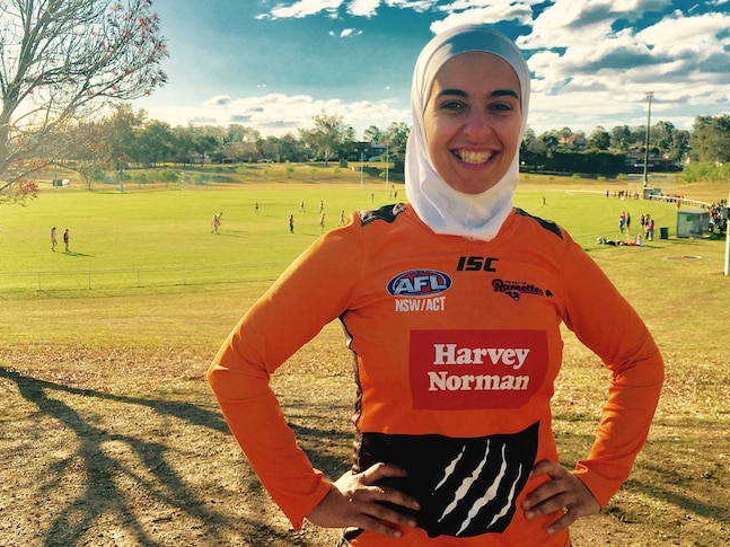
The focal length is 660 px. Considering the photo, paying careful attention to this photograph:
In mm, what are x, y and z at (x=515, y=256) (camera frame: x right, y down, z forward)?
(493, -56, 2150)

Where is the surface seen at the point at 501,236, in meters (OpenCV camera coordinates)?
(0.45, -0.12, 2.16)

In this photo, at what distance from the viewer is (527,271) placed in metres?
2.14

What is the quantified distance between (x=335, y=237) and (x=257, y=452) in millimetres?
697

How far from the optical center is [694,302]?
2098 cm

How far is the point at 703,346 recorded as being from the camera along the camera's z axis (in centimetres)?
1438

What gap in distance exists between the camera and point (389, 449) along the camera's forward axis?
6.72 ft

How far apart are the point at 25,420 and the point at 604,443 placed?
6.97m

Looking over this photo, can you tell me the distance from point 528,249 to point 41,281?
97.6 feet

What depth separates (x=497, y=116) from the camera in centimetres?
212

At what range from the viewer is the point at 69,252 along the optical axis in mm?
37563

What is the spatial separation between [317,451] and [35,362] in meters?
7.56

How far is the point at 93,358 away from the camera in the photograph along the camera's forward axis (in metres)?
12.3

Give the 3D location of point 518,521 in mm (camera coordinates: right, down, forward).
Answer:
(495, 799, 2111)

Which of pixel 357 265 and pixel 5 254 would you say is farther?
pixel 5 254

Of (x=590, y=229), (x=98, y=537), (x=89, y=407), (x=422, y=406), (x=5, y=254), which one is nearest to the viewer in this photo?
(x=422, y=406)

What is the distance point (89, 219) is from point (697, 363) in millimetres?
52897

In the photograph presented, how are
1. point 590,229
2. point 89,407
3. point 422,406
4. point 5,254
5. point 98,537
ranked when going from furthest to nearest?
point 590,229 → point 5,254 → point 89,407 → point 98,537 → point 422,406

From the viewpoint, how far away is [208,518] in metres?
4.83

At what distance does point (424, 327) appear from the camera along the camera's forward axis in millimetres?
2013

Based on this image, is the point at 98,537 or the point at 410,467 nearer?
the point at 410,467

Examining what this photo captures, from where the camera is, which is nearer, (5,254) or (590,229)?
(5,254)

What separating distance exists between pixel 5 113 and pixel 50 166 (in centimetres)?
315
